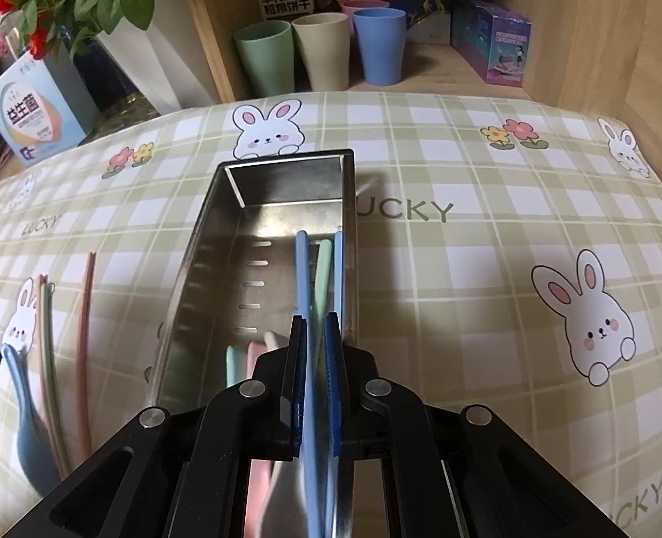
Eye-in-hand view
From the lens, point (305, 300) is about 0.181 m away.
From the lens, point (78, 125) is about 0.414 m away.
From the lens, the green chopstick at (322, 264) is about 0.194 m away.
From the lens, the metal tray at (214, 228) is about 0.193 m away.
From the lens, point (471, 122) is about 0.280 m away.
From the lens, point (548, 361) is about 0.150 m away.
